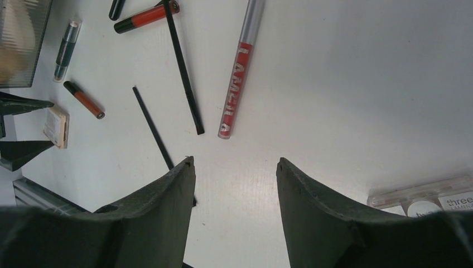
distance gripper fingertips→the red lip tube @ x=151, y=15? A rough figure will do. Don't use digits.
eight inches
